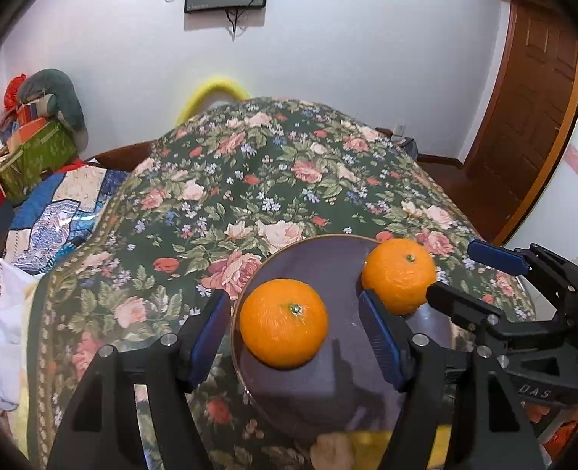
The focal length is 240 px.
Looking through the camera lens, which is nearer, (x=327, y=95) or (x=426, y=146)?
(x=327, y=95)

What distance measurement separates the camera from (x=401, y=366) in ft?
0.20

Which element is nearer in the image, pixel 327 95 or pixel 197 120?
pixel 197 120

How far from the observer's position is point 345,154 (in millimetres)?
423

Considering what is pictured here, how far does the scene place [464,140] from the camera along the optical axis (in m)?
1.63

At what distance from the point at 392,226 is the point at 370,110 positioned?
138.5 cm

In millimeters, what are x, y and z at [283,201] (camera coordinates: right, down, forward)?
(-8, -45, 316)

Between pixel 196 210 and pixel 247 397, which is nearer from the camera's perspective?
pixel 247 397

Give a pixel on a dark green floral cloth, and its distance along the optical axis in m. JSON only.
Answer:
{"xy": [257, 185], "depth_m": 0.337}

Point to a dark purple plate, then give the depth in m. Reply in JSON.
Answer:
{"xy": [334, 384], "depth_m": 0.154}

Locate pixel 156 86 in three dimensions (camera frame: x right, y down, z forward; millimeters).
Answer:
(-732, -805, 942)

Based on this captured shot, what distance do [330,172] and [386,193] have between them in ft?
0.32

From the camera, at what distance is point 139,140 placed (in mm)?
1139

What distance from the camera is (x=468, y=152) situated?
63.93 inches

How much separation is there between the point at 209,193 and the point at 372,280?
0.25 metres

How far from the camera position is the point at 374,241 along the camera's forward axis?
22.4 centimetres

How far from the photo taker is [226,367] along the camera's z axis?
0.500 ft

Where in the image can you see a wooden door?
[532, 101]

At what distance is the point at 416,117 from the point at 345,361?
1.83 meters

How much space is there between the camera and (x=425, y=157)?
1717mm
